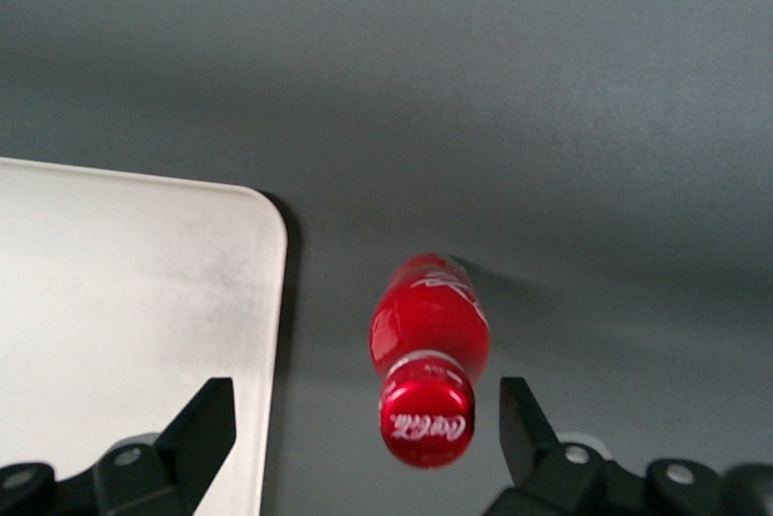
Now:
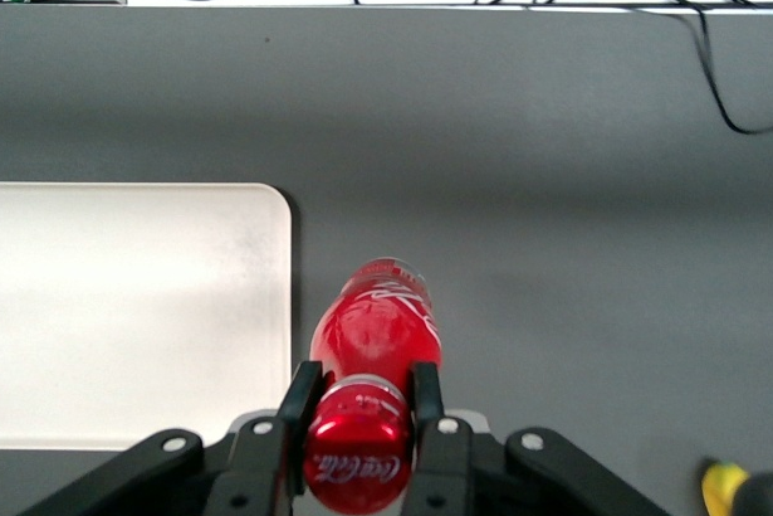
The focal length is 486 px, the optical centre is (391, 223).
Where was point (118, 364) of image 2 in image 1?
[19, 422]
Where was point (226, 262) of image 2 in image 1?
[186, 296]
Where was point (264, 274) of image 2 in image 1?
[239, 322]
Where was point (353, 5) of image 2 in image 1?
out of view
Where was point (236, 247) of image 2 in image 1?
[203, 276]
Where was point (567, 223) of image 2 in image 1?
[708, 300]
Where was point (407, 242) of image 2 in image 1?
hidden
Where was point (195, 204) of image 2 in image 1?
[148, 206]
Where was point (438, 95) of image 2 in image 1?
[532, 79]
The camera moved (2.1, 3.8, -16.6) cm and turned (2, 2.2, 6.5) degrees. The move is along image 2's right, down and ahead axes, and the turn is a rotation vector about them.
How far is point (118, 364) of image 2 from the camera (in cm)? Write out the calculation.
Same point in image 1: (19, 422)
Lens distortion: small
With the camera's turn undone = (19, 422) rotated by (-2, -2.2, -6.5) degrees = (9, 493)
Shift in y = 493 − 364 = 129 px
Pixels from centre = 493 − 223 = 270 px
Depth = (focal length × move down − pixels from centre × move ahead) ÷ shift = (486 × 3.8 − 270 × (-16.6)) ÷ 129 = (1846.8 − (-4482)) ÷ 129 = 6328.8 ÷ 129 = 49.1 cm
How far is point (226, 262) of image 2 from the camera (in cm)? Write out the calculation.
Same point in image 1: (186, 296)
Lens distortion: small
With the camera's turn undone = (186, 296) rotated by (-2, -2.2, -6.5) degrees = (173, 339)
Shift in y = 339 − 262 = 77 px
Pixels from centre = 339 − 223 = 116 px
Depth = (focal length × move down − pixels from centre × move ahead) ÷ shift = (486 × 3.8 − 116 × (-16.6)) ÷ 77 = (1846.8 − (-1925.6)) ÷ 77 = 3772.4 ÷ 77 = 49.0 cm
